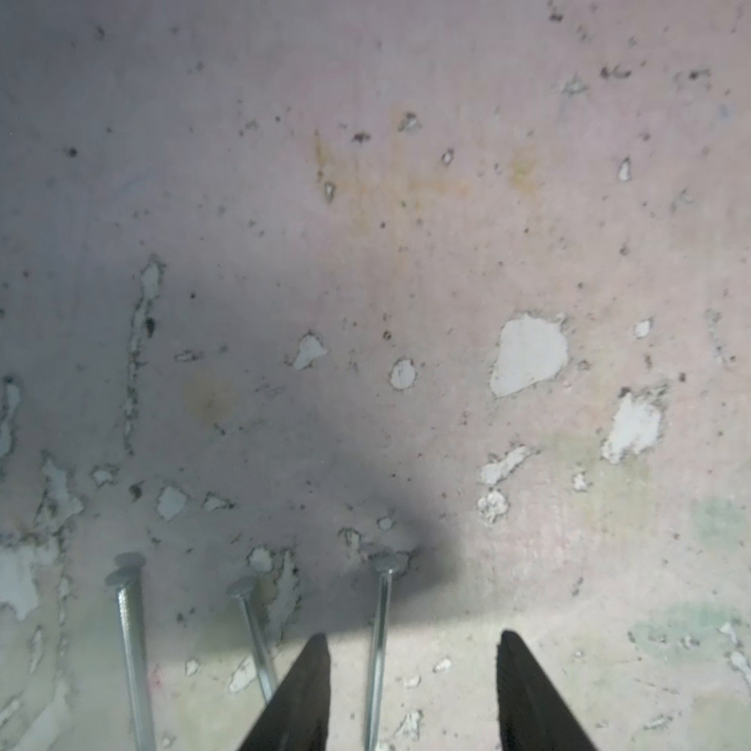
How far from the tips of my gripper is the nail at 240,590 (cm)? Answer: roughly 4.3 centimetres
